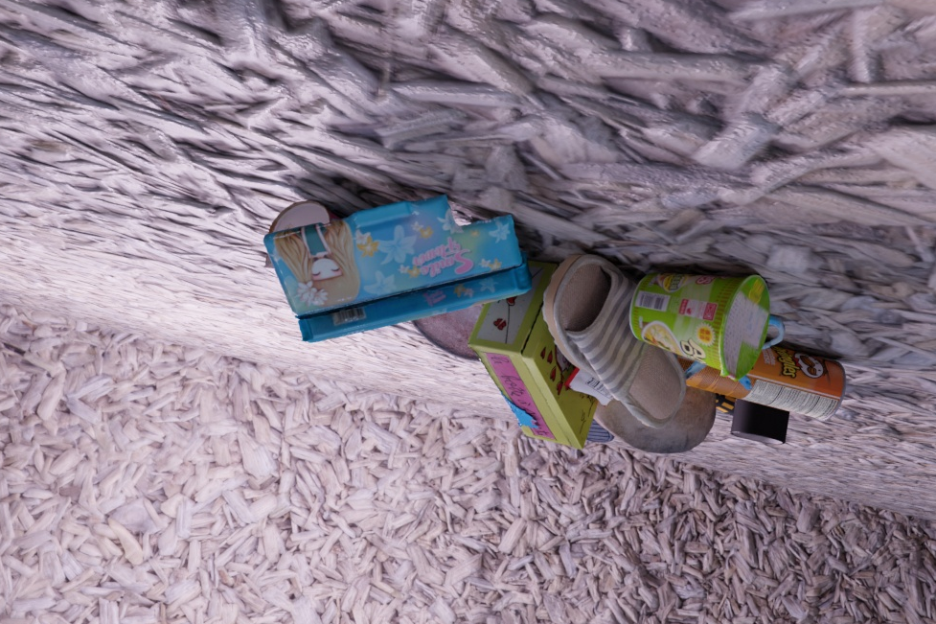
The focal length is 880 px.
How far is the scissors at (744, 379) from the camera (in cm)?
96.9
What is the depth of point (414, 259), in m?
0.792
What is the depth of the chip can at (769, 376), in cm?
105.6
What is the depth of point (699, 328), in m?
0.788
